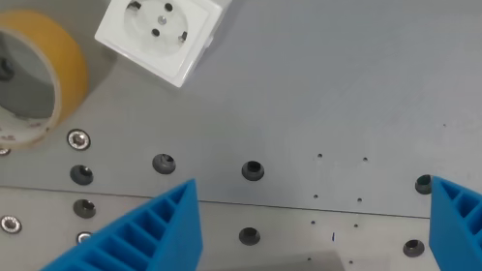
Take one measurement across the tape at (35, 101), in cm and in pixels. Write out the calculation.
Physical size ≈ 8.5 cm
Edges: (44, 15), (44, 137)
Size in the image = 137 − 15 = 122 px
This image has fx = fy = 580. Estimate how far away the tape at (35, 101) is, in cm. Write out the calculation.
Distance from the camera = focal length × physical size ÷ size in the image = 580 × 8.5 ÷ 122 = 40.4 cm
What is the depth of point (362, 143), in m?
0.459
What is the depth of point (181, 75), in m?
0.387
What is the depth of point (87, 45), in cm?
42.5
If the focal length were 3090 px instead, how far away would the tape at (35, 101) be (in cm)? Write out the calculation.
Distance from the camera = focal length × physical size ÷ size in the image = 3090 × 8.5 ÷ 122 = 215.3 cm
